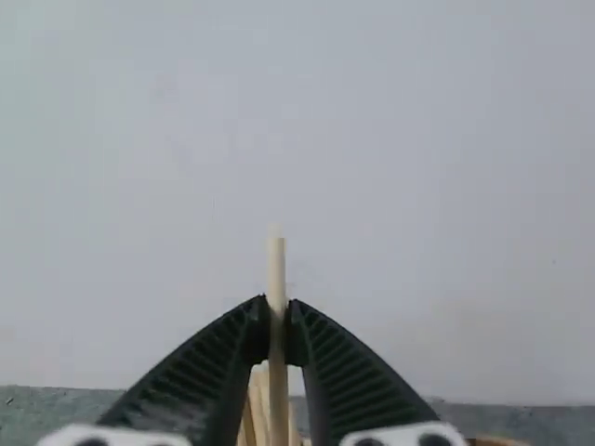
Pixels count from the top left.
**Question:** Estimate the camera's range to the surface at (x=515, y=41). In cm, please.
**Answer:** about 26.5 centimetres

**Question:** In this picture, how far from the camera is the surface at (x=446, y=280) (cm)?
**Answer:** about 34.1 centimetres

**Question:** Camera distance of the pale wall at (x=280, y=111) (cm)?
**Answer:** about 31.5 centimetres

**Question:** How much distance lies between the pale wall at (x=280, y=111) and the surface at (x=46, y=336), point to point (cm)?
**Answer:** about 36.6 centimetres

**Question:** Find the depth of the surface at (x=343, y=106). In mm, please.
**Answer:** about 304 millimetres

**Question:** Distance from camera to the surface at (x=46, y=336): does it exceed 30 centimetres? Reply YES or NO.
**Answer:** YES

